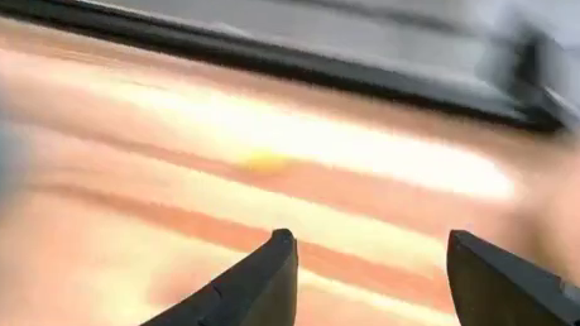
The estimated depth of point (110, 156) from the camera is 30 centimetres.
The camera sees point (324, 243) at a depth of 24 centimetres.
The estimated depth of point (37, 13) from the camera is 39 centimetres.
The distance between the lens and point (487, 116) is 28 centimetres.
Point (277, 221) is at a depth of 26 centimetres.
